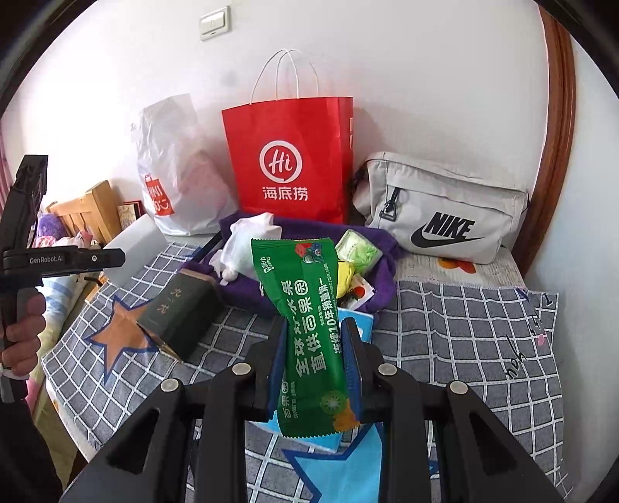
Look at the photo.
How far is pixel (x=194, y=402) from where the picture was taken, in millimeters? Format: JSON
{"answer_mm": 61}
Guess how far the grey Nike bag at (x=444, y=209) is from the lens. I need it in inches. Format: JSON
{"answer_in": 14.3}
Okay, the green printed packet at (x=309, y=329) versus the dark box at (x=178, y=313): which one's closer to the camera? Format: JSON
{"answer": "green printed packet"}
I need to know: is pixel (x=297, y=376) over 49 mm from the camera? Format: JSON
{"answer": true}
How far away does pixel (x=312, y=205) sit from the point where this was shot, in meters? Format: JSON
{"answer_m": 0.451}
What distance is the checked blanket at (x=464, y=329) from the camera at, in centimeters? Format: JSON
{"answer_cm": 29.8}
